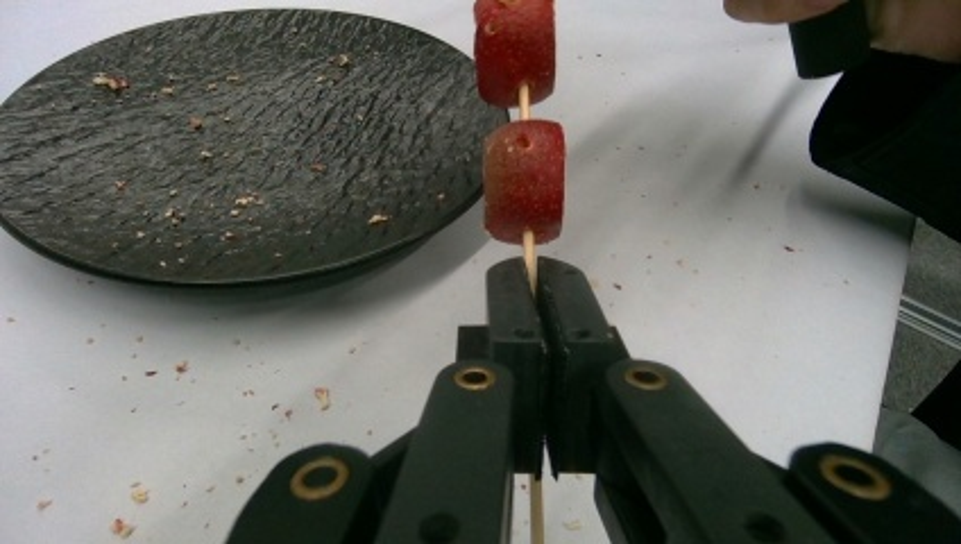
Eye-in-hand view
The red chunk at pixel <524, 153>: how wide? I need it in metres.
about 0.016 m
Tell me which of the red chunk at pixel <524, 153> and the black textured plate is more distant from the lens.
the black textured plate
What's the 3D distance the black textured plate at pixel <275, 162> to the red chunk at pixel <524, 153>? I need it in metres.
about 0.152 m
